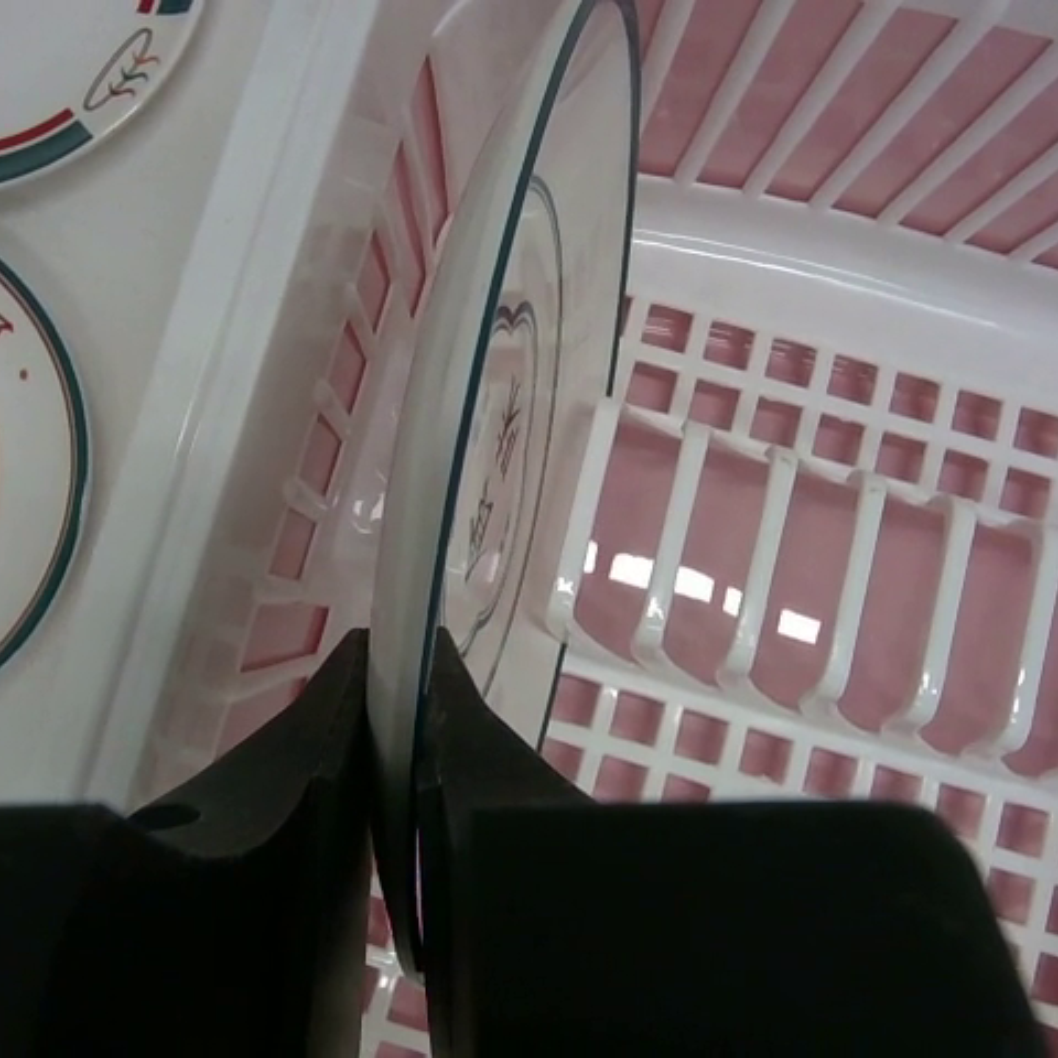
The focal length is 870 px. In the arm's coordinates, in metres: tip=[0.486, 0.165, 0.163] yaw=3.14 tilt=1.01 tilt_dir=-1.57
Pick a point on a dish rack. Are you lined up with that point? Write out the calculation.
Dish rack: at (274, 287)
Spot straight below the gripper: (401, 647)
Gap right in the picture ~ -0.018 m
Gap up in the picture ~ 0.055 m
Picture right, in the arm's axes = (cos(yaw), sin(yaw)) = (cos(3.14), sin(3.14)) = (-1.000, 0.002)
Picture up, in the arm's axes = (-sin(yaw), cos(yaw)) = (-0.002, -1.000)
Move = gap right * picture right + gap up * picture up = -0.018 * (-1.000, 0.002) + 0.055 * (-0.002, -1.000) = (0.018, -0.055) m
Goal = tip + move = (0.486, 0.165) + (0.018, -0.055) = (0.504, 0.110) m
Length of the move = sqrt(0.018**2 + (-0.055)**2) = 0.058 m
Lined up (within 0.02 m)? 0.058 >= 0.02, so no
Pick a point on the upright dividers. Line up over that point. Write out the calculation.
Upright dividers: at (763, 567)
Spot straight below the gripper: (401, 647)
Gap right in the picture ~ 0.106 m
Gap up in the picture ~ 0.023 m
Picture right, in the arm's axes = (cos(yaw), sin(yaw)) = (cos(3.14), sin(3.14)) = (-1.000, 0.002)
Picture up, in the arm's axes = (-sin(yaw), cos(yaw)) = (-0.002, -1.000)
Move = gap right * picture right + gap up * picture up = 0.106 * (-1.000, 0.002) + 0.023 * (-0.002, -1.000) = (-0.106, -0.023) m
Goal = tip + move = (0.486, 0.165) + (-0.106, -0.023) = (0.380, 0.142) m
Length of the move = sqrt((-0.106)**2 + (-0.023)**2) = 0.108 m
Lined up to begin with (within 0.02 m)? 0.108 >= 0.02, so no
